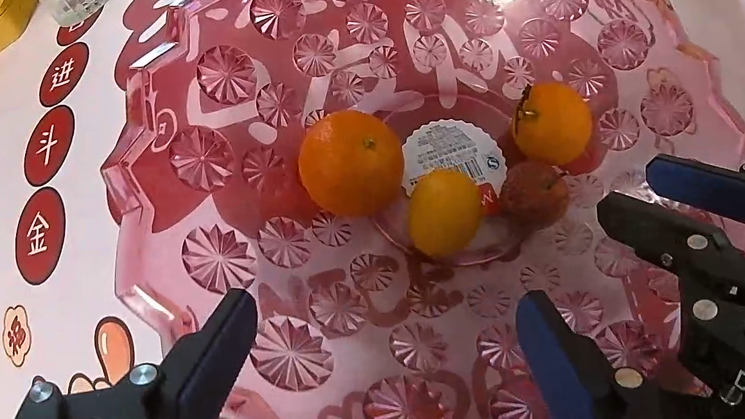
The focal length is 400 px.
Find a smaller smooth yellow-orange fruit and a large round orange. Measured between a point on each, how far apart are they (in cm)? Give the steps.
Smaller smooth yellow-orange fruit: pixel (444, 213), depth ≈ 15.5 cm
Large round orange: pixel (350, 163), depth ≈ 15.3 cm
Difference across the image ≈ 4.1 cm
Depth difference = 15.5 - 15.3 = 0.2 cm
Straight-line distance = sqrt(difference across the image^2 + depth difference^2) = sqrt(4.1^2 + 0.2^2) = 4.1 cm
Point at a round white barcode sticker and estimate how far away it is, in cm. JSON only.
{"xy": [452, 152], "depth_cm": 19.2}
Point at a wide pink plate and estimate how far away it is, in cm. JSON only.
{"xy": [205, 162], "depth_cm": 14.9}
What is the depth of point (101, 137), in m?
0.205
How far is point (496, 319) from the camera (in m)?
0.153
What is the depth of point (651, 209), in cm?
11.2
